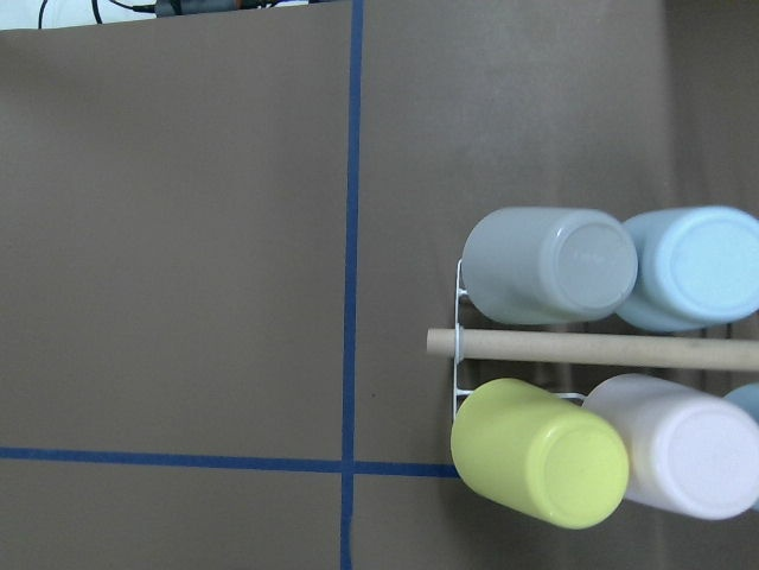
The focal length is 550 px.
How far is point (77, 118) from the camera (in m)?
0.510
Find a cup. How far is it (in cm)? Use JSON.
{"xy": [534, 451], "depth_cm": 26.5}
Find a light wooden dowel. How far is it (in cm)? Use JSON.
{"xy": [480, 344], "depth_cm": 26.3}
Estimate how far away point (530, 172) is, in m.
0.441
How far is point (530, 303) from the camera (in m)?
0.290
